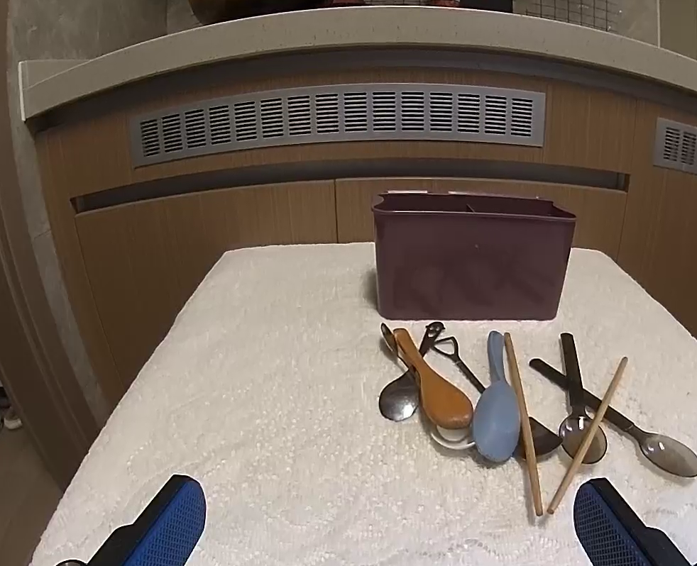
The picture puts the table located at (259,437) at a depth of 10.8 inches.
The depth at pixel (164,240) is 25.2 inches.
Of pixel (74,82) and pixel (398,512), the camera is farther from pixel (74,82).
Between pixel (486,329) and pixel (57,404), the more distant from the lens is pixel (57,404).
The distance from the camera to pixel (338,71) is 21.2 inches.
